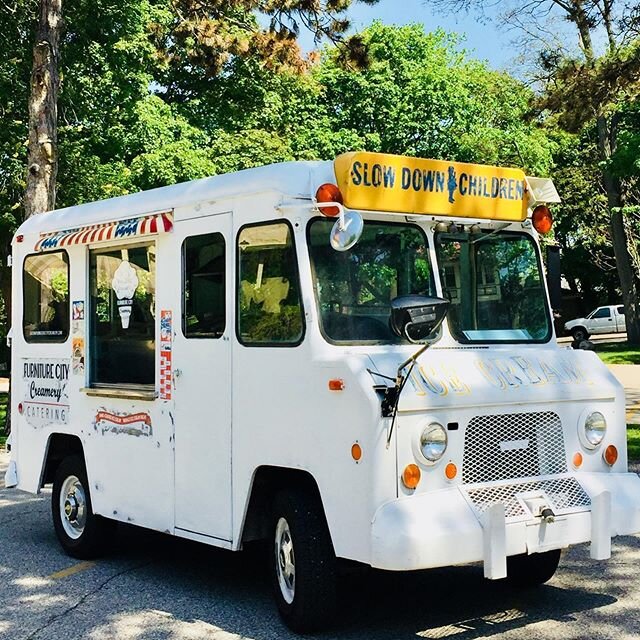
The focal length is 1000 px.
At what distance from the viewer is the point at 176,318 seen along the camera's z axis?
6.58 metres

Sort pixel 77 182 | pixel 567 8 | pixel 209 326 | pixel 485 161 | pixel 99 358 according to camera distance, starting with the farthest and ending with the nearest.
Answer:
pixel 485 161, pixel 77 182, pixel 567 8, pixel 99 358, pixel 209 326

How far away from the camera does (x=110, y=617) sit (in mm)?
6035

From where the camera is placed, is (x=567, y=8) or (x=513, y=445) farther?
(x=567, y=8)

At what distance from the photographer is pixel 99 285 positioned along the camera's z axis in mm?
7512

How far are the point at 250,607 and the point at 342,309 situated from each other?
197 cm

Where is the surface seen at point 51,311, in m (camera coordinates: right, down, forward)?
(-2.17, -0.07, 8.06)

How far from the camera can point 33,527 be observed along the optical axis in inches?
352

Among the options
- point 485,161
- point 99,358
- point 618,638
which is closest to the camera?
point 618,638

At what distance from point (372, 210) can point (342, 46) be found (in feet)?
33.5

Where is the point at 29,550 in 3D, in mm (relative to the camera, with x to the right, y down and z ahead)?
(-2317, 1839, 7957)

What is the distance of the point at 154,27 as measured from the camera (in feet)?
56.7

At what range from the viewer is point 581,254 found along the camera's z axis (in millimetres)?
48094

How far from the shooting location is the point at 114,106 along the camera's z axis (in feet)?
72.2

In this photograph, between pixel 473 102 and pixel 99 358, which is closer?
pixel 99 358

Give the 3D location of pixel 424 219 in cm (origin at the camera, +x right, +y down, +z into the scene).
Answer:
(63, -60, 598)

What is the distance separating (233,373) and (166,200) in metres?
1.41

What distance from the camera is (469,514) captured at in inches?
201

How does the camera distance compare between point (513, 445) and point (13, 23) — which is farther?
point (13, 23)

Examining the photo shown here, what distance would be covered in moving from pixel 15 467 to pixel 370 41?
30.7 m

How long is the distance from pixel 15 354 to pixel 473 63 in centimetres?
3410

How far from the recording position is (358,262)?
5777 mm

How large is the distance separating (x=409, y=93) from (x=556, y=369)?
101 feet
